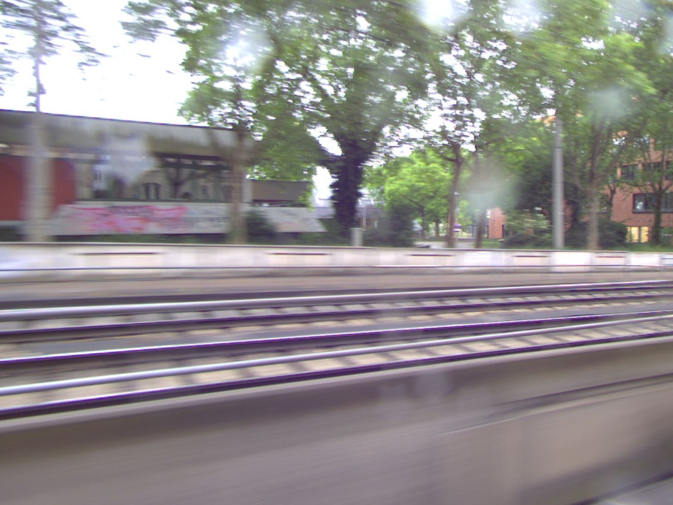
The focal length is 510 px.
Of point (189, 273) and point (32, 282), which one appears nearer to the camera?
point (32, 282)

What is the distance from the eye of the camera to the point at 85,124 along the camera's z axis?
23.2 metres

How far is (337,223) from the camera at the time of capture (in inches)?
1305

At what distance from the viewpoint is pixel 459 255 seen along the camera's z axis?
629 inches

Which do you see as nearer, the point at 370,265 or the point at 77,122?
the point at 370,265

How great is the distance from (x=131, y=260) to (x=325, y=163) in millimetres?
22234

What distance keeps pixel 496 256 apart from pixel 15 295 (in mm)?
13046

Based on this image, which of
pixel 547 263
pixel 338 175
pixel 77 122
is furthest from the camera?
pixel 338 175

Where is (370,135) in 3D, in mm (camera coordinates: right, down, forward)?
(1967, -6343, 28691)

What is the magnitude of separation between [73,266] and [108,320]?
3.09 meters

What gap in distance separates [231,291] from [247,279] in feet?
6.40

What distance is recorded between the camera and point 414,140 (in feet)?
89.9

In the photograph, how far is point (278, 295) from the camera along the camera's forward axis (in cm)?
1087

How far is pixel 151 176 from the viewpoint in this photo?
3054 centimetres

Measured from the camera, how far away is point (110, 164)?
24.1 metres

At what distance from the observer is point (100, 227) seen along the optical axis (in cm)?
2212

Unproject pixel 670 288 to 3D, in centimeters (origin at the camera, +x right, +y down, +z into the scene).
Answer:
(1078, 112, 1565)

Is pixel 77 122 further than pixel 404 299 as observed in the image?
Yes

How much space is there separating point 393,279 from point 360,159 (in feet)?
66.0

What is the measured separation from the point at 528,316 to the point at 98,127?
20493 millimetres

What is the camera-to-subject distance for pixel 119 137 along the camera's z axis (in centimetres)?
2353

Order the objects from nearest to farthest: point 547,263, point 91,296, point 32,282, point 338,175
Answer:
point 91,296
point 32,282
point 547,263
point 338,175

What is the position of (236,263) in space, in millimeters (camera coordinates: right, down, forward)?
(-2432, 257, 12986)
